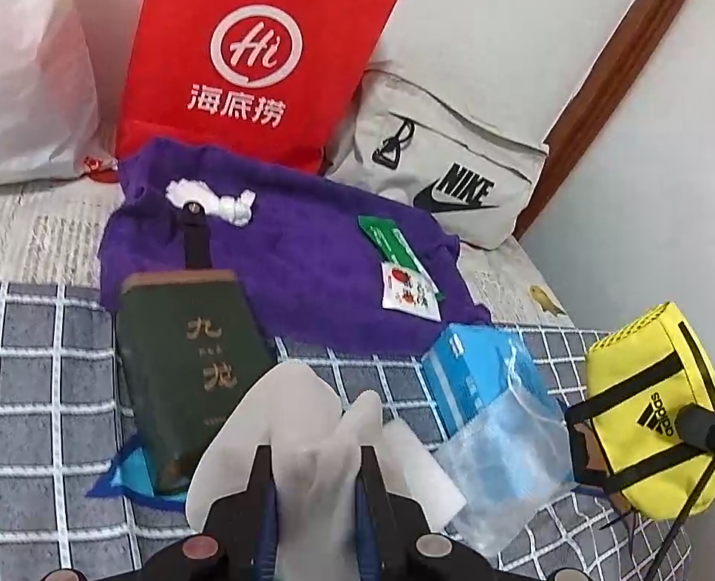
By my estimate, the point at (212, 218) is 40.0 cm from the camera.
The photo places the point at (505, 367) at a depth of 36.0 cm.
Going straight from the point at (694, 248) to the point at (83, 101) covers 84.7 cm.
From the lens, the point at (619, 113) is about 69.9 cm away.
Along the viewing axis, the point at (83, 101) lies beyond the point at (386, 551) by 26.3 cm.
The straight-line distance between the point at (386, 551) and the point at (617, 38) is 89.6 cm.
